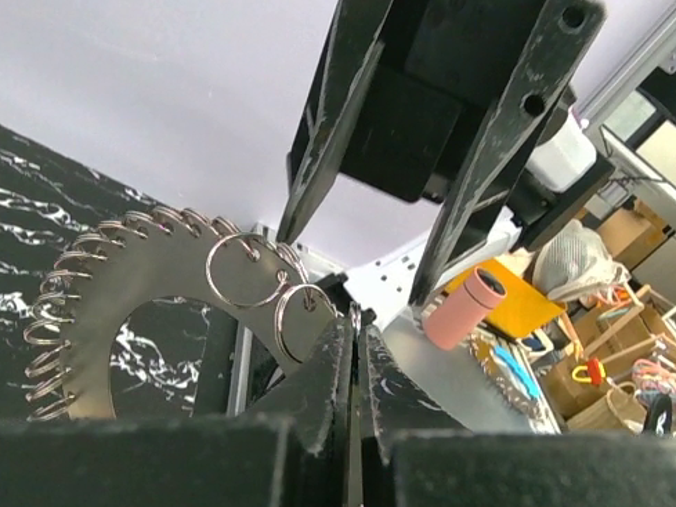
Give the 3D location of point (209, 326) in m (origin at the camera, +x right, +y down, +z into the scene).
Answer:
(-0.143, 0.082, 0.606)

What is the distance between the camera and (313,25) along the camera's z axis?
672 millimetres

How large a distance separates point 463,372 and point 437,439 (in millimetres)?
861

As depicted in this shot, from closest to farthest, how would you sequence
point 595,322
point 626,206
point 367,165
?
point 367,165 → point 626,206 → point 595,322

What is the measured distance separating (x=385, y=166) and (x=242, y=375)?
39.1 centimetres

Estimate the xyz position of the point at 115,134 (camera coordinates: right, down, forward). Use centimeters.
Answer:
(-29.3, -15.7, 72.8)

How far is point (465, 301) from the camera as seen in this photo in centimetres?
82.7

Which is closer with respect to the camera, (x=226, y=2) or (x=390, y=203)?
(x=226, y=2)

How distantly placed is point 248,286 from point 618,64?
0.76m

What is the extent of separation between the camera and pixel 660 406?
226.3cm

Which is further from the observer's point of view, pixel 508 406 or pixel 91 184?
pixel 508 406

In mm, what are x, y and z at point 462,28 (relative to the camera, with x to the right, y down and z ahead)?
(47, -86, 204)

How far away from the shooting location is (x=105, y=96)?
27.57 inches

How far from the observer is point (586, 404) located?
2682 mm

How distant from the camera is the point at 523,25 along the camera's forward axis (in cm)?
19.9

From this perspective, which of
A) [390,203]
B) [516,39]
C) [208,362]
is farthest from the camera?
[390,203]

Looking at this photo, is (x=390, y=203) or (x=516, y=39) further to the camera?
(x=390, y=203)

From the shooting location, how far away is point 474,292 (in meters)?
0.81

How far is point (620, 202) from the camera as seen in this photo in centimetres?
95.1

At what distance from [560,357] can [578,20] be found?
316.0 cm

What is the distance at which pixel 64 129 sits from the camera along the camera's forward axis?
2.315 feet

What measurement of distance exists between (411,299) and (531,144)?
0.09 m

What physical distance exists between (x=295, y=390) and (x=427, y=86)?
160 mm
